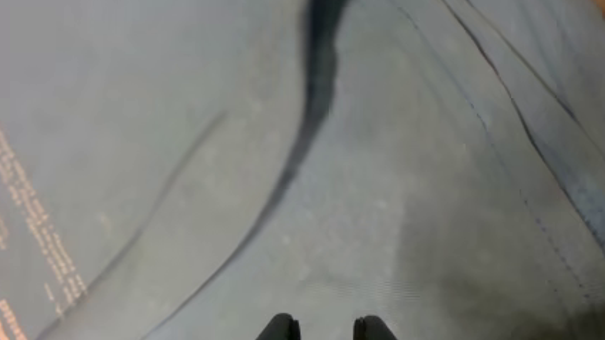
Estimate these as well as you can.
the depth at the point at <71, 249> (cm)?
Close to 23.7 cm.
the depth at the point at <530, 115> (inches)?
Roughly 4.4 in from the viewpoint.
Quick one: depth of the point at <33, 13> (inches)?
It's 8.1 in away.
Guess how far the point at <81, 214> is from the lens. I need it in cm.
It's about 22.4 cm away.
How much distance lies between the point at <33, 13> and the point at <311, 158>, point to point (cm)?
Around 14.8 cm, point to point.
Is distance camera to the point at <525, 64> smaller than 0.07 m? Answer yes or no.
No
